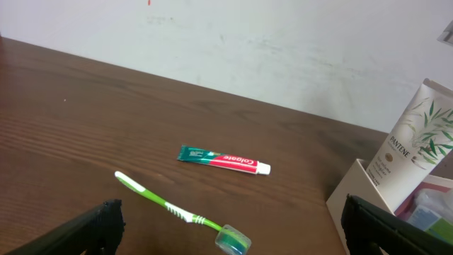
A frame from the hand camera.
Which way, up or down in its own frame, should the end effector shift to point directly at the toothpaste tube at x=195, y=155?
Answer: Down
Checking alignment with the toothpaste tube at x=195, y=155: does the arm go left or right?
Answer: Left
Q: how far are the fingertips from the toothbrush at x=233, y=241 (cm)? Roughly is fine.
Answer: 18cm
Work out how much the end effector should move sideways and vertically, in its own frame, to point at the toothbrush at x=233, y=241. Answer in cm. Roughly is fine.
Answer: 1cm right, 15cm down
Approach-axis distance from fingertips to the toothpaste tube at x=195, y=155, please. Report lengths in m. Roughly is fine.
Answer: 0.24m
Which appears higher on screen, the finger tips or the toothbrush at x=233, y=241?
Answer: The finger tips
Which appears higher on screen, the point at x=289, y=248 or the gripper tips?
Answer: The gripper tips
